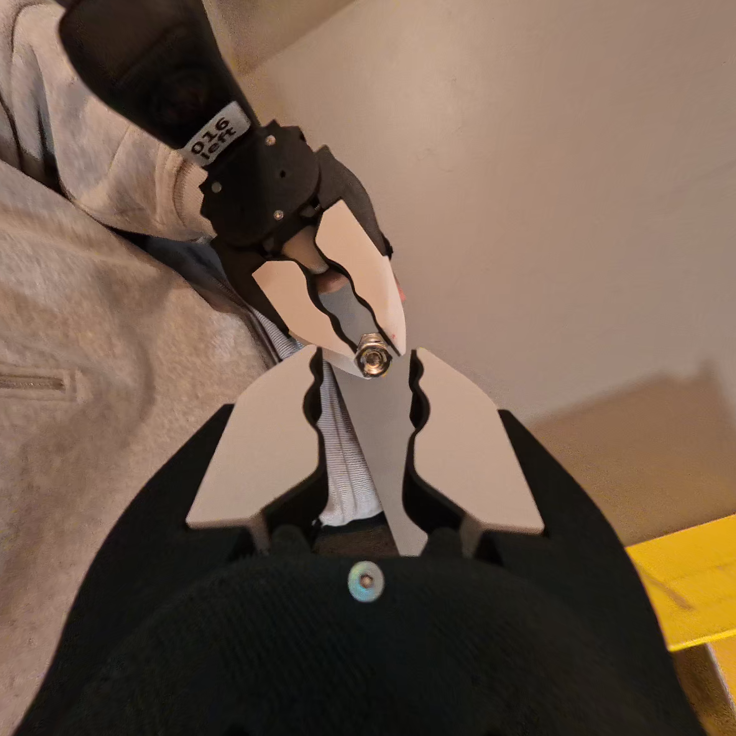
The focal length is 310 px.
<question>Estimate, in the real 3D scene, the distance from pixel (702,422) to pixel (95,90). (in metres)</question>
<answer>About 0.46 metres.</answer>
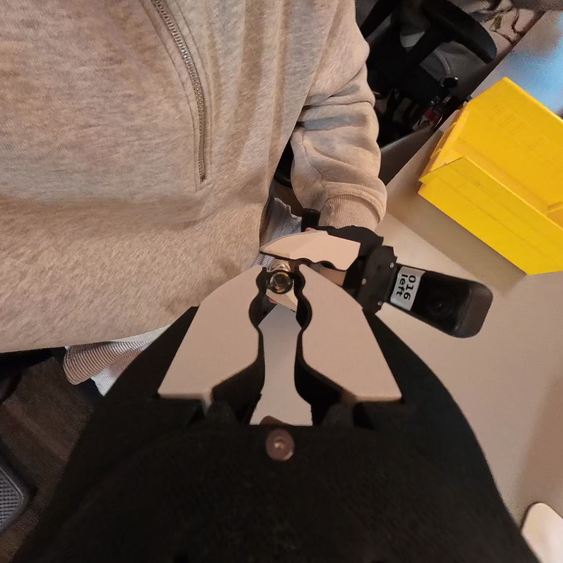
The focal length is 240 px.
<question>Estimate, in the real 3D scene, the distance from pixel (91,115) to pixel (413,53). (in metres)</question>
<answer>About 1.01 metres.</answer>
